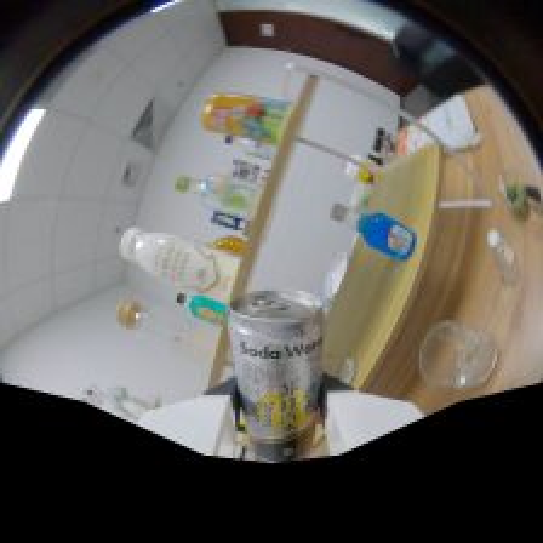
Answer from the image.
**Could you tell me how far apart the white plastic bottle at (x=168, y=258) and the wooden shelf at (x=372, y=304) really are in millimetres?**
249

